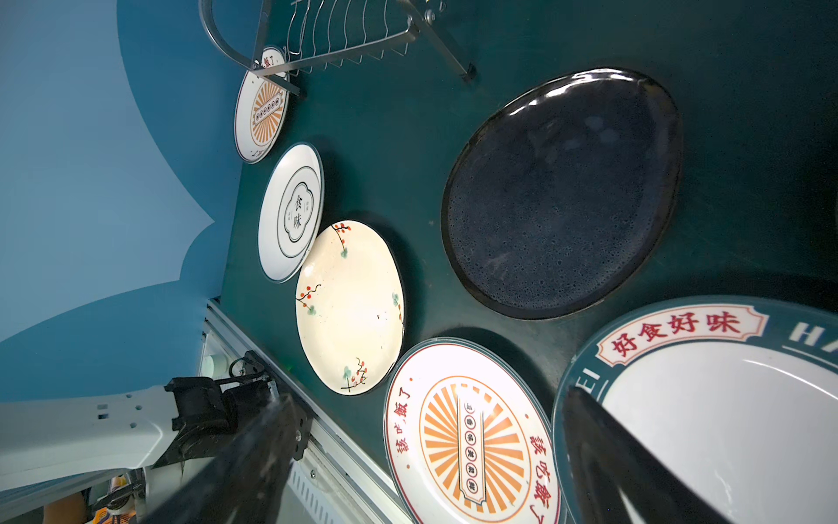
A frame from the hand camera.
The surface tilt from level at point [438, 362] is 20°.
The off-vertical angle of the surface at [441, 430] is 89°.
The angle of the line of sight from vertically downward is 36°.
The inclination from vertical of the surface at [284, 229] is 85°.
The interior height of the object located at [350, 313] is 1.2 cm.
